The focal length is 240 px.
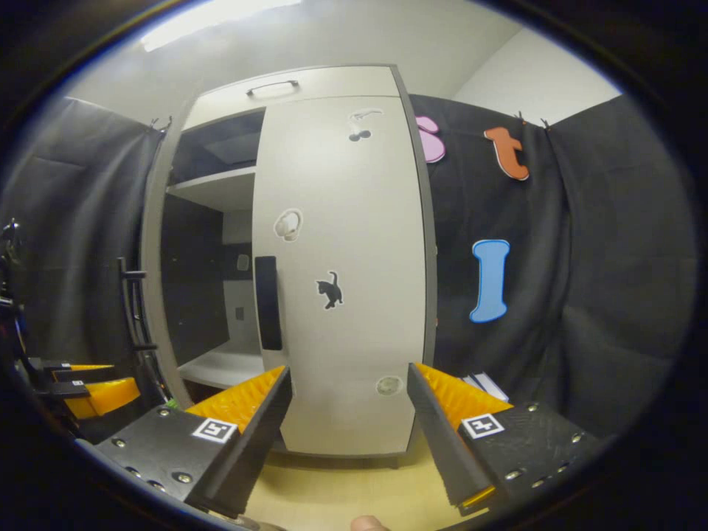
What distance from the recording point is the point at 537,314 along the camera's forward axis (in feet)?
2.284

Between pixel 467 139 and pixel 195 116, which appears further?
pixel 467 139

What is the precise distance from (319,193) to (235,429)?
30.7cm

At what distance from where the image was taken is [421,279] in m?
0.299

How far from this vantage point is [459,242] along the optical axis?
0.713m

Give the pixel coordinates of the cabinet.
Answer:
[205,295]

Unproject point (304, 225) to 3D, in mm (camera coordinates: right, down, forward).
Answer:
(-66, -61, 308)

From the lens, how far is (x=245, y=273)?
61.1 centimetres

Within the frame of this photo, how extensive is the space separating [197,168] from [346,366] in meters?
0.599

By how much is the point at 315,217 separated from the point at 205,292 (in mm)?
421

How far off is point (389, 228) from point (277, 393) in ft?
0.827

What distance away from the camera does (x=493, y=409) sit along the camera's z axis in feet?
0.250

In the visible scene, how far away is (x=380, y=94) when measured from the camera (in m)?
0.318

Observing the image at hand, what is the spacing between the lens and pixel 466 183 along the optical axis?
0.691 metres

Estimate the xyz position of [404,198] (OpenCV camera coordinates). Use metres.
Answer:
(0.069, -0.103, 0.302)

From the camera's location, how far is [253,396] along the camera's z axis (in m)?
0.100

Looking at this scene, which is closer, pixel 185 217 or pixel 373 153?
pixel 373 153

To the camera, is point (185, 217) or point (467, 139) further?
point (467, 139)
